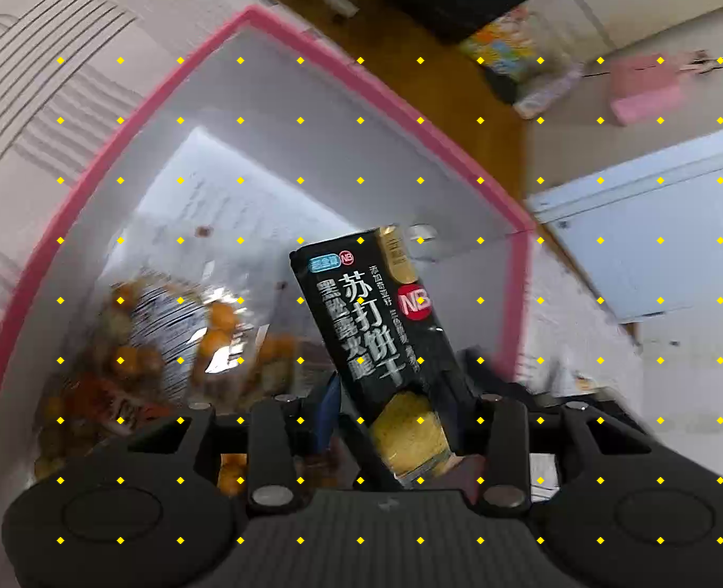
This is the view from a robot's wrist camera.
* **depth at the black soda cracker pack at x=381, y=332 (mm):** 164
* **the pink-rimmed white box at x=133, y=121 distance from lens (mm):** 100
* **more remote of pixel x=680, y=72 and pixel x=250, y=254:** pixel x=680, y=72
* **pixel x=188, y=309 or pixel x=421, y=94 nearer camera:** pixel x=188, y=309
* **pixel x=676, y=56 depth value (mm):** 895
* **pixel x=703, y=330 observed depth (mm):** 1333
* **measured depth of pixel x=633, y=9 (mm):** 948
